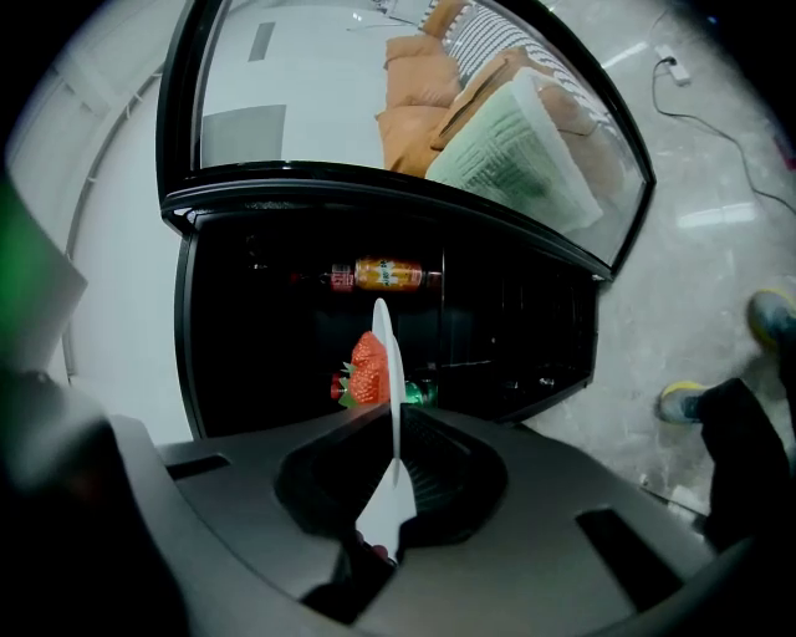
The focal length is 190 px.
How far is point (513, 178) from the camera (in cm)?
30.9
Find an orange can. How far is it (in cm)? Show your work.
Pixel: (379, 275)
Opposite edges: (355, 272), (421, 277)
Span in pixels = √((421 - 355)² + (277 - 272)²) = 66 px
Real span ≈ 11.3 cm
Distance from the camera = focal length × real span / span in pixels = 190 × 11.3 / 66 = 32.5 cm
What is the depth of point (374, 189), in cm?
17.5
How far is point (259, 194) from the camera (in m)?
0.144
